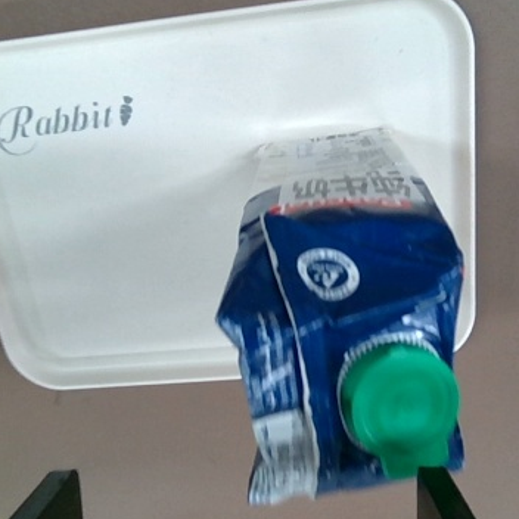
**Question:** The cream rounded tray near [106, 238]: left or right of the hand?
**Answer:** Hmm, left.

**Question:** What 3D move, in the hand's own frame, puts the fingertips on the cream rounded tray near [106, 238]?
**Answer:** It's 0.097 m to the left, 0.057 m up and 0.193 m forward in the gripper's frame.

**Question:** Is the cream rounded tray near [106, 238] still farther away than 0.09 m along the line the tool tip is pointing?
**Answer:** Yes.

